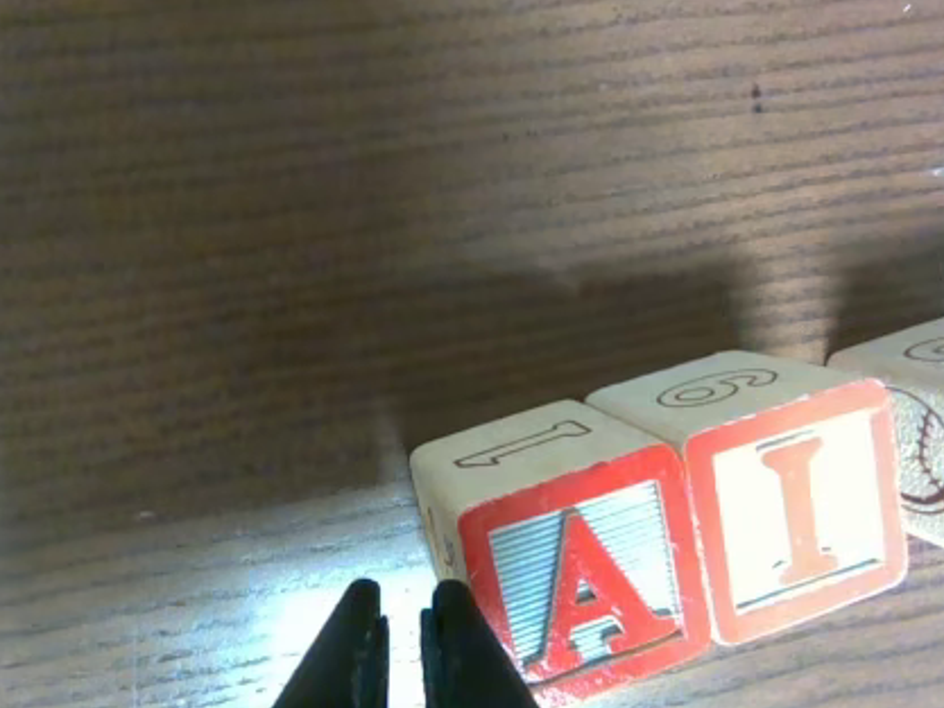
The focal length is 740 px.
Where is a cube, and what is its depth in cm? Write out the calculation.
Location: (553, 487)
Edge pixels: (467, 581), (689, 512)
Apparent size = √((689 − 467)² + (581 − 512)²) = 232 px
Real size ≈ 2.9 cm
Depth = focal length × real size / apparent size = 740 × 2.9 / 232 = 9.2 cm
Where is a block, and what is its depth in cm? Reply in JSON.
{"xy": [773, 421], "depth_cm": 9.3}
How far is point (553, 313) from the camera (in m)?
0.12
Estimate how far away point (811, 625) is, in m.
0.14
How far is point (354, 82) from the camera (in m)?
0.11
